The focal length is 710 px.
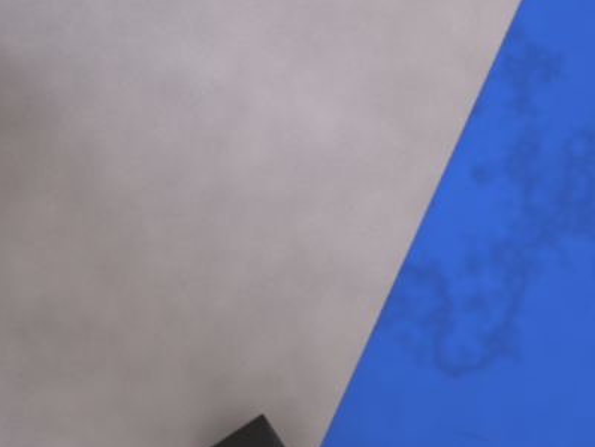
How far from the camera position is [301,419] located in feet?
0.73

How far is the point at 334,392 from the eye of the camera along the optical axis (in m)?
0.22

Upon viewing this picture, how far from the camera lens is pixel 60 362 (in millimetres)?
207

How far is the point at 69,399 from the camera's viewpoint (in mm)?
209

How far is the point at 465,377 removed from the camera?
0.758ft

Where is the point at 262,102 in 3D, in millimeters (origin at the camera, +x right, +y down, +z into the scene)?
(-10, -36, 210)

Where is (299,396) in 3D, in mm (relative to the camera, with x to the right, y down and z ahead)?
(1, 54, 221)

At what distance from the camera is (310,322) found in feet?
0.72

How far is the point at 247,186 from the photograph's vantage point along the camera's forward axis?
212 mm

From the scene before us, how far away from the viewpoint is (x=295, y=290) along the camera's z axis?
21.7 centimetres

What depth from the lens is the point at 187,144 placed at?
0.680 ft

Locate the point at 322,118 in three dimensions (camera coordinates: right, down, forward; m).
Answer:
(0.007, -0.032, 0.214)
